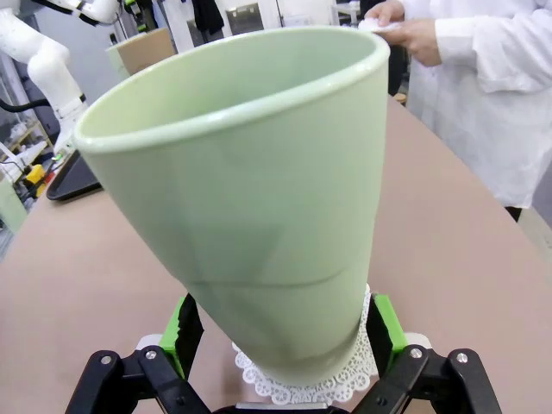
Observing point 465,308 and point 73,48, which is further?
point 73,48

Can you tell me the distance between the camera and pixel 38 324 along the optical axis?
0.732ft

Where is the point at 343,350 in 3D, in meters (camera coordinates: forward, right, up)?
(0.132, 0.029, -0.062)

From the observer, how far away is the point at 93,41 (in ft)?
10.427

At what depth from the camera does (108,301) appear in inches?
9.12

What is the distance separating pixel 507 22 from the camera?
305 mm

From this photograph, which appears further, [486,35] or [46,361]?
[486,35]

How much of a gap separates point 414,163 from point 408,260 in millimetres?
120

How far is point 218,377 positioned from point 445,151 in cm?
29.1

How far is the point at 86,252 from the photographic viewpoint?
287mm

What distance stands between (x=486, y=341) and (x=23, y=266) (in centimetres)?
46.8

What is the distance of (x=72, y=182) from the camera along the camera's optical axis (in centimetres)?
41.7

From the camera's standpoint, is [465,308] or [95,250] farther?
[95,250]

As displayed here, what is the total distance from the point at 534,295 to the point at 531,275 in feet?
0.055

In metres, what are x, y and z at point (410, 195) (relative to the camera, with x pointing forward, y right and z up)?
(0.253, 0.111, 0.017)

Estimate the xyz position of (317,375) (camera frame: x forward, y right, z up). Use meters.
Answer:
(0.141, 0.019, -0.079)

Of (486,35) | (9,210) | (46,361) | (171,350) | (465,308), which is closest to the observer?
(171,350)

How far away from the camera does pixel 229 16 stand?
3460 millimetres

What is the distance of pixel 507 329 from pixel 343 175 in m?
0.171

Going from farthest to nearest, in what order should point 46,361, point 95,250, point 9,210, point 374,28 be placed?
point 9,210, point 374,28, point 95,250, point 46,361

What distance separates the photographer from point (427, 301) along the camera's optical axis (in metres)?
0.179

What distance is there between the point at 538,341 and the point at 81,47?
4756 mm

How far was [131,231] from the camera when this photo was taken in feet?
0.971
